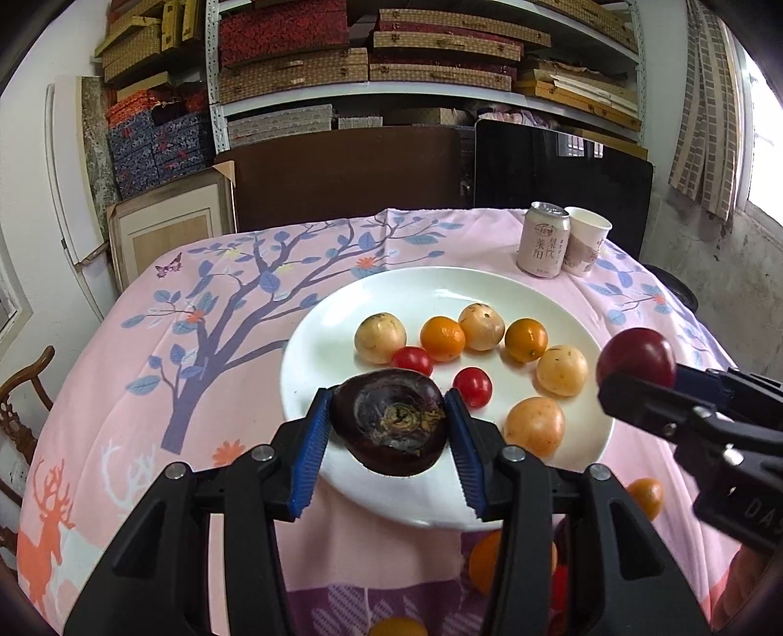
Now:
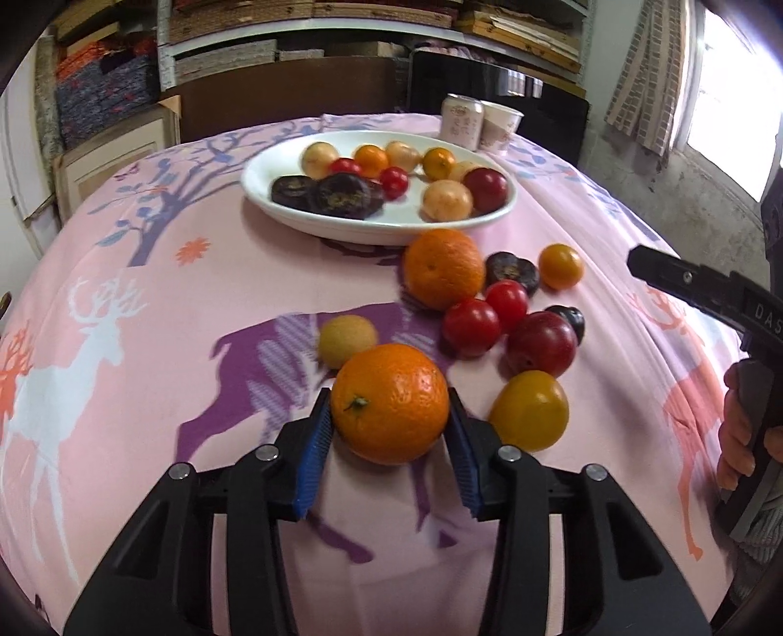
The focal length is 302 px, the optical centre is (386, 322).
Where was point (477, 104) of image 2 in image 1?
[564, 219]
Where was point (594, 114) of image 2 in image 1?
[658, 176]
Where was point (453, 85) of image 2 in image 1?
[515, 149]
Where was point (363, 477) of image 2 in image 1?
out of view
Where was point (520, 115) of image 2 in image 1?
[608, 229]
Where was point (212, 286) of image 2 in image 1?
hidden
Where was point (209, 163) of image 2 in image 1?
[252, 288]
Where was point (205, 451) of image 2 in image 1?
out of view
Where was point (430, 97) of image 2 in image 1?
[492, 160]
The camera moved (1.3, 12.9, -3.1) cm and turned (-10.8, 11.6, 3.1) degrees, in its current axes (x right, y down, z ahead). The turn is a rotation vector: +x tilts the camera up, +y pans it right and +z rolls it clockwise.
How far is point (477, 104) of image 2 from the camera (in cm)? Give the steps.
In image 1: (564, 219)
Lens distortion: too large to triangulate
Depth by eye ≈ 35.3 cm
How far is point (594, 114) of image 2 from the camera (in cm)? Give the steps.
In image 1: (658, 176)
Lens distortion: too large to triangulate
Depth by eye ≈ 100.2 cm
